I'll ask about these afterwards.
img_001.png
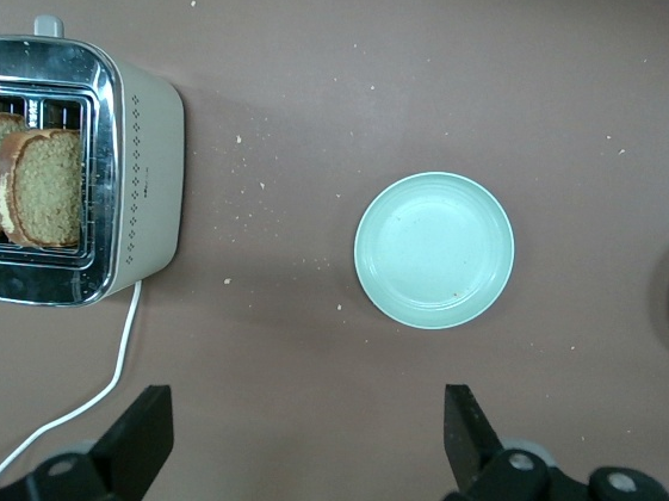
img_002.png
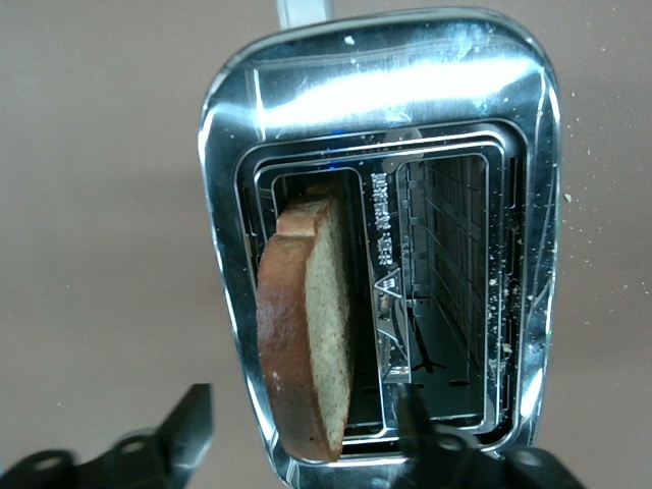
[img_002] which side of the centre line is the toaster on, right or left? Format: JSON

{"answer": "right"}

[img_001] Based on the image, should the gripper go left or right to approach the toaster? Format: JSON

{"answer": "left"}

